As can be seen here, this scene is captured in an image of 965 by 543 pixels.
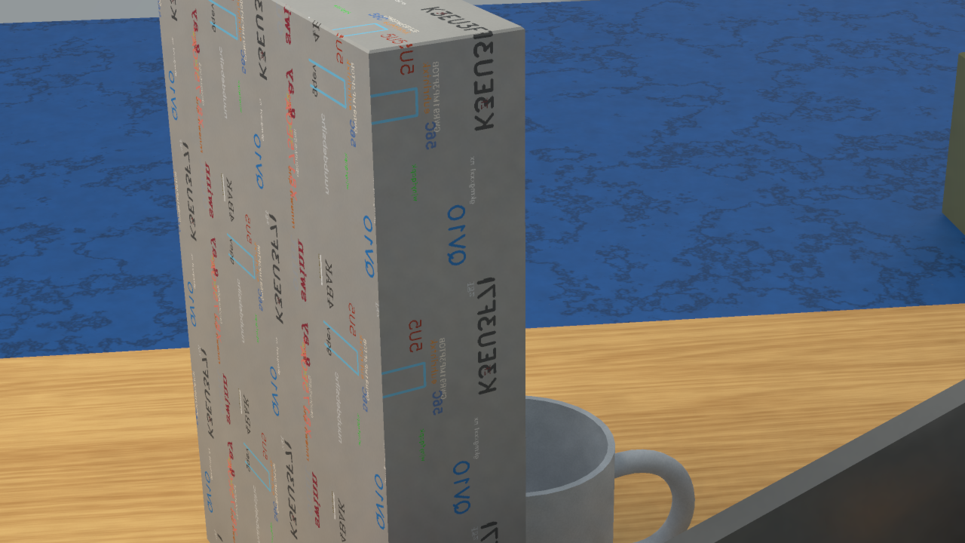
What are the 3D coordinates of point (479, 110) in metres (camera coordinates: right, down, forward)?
(-0.001, -0.051, 0.519)

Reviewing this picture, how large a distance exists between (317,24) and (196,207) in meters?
0.175

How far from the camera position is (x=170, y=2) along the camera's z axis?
653 mm

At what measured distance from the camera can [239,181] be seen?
623 millimetres

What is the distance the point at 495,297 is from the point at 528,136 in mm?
3240

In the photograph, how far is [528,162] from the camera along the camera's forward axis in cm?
361.0

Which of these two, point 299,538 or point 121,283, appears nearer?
point 299,538

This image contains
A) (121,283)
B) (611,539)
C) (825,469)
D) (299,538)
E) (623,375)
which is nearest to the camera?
(825,469)

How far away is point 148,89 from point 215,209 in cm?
359.5

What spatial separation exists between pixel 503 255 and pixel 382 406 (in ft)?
0.208

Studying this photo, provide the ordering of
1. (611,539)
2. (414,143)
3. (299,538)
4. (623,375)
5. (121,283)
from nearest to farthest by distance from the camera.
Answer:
1. (414,143)
2. (299,538)
3. (611,539)
4. (623,375)
5. (121,283)

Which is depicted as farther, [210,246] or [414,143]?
[210,246]

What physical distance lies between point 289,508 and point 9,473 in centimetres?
24.0

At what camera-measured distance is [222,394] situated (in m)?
0.698

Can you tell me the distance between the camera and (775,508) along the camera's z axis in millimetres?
557

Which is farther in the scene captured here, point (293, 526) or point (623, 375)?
point (623, 375)

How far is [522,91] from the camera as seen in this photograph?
524 millimetres

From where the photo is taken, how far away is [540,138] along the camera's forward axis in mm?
3759

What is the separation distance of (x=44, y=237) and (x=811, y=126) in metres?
1.746

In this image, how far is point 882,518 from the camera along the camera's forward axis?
60.8 centimetres

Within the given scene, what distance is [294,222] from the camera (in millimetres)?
579

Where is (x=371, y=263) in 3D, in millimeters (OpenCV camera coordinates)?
(-35, -3, 524)

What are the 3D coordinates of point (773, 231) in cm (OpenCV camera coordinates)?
(57.1, -7.9, 322.5)
